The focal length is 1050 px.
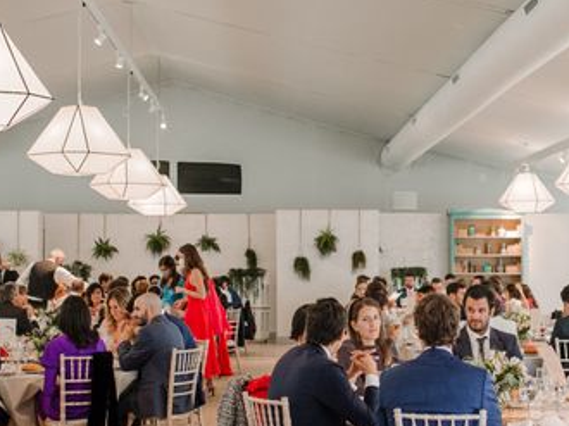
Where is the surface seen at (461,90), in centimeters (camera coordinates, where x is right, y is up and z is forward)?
(190, 131, 1124)

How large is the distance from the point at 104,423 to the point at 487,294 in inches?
104

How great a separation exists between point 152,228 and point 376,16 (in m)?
9.43

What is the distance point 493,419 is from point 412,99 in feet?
36.4

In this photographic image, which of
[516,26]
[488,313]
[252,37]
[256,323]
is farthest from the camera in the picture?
[256,323]

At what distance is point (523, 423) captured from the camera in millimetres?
4482

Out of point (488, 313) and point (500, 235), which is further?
point (500, 235)

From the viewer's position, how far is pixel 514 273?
62.9 feet

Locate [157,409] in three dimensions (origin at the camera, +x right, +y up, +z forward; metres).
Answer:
(-0.87, -1.35, 7.25)

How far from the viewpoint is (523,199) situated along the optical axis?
41.0ft

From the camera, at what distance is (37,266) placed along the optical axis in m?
13.0

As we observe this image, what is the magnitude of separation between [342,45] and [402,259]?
7.53 m

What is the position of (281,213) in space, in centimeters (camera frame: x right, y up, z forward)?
(-4, 0, 1882)

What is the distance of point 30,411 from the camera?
287 inches

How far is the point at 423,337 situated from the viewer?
168 inches

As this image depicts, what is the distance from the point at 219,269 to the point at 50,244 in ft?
9.98

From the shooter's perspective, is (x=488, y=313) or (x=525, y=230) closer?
(x=488, y=313)

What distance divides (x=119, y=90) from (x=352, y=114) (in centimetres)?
445

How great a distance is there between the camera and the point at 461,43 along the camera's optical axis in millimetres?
10903

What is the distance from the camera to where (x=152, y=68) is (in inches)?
718

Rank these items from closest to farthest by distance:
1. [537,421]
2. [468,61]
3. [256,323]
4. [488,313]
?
[537,421]
[488,313]
[468,61]
[256,323]

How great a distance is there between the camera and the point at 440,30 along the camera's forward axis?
10.5 meters
